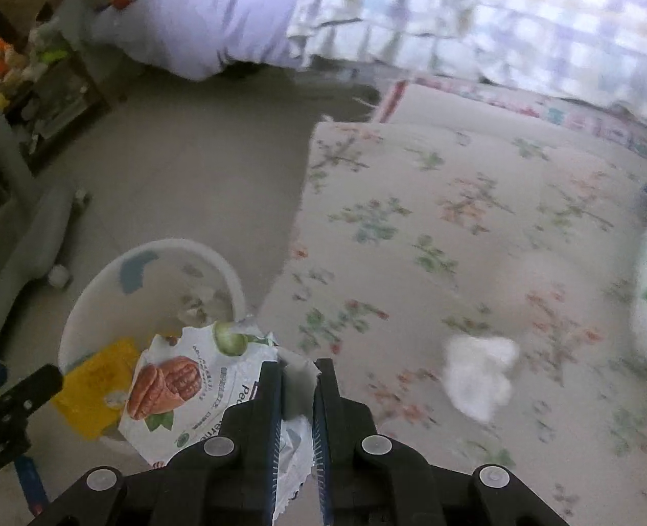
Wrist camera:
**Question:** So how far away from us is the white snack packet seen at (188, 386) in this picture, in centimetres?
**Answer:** about 11.7 centimetres

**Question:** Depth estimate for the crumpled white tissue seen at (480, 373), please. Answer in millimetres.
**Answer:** about 177 millimetres

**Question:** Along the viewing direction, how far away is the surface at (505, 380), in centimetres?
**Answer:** about 17.2 centimetres

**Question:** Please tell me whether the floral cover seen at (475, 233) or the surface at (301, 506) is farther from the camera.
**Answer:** the floral cover seen at (475, 233)

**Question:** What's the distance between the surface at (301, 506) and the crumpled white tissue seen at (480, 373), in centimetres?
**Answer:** about 11.6 centimetres

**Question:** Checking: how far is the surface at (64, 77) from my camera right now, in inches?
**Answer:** about 46.6 inches

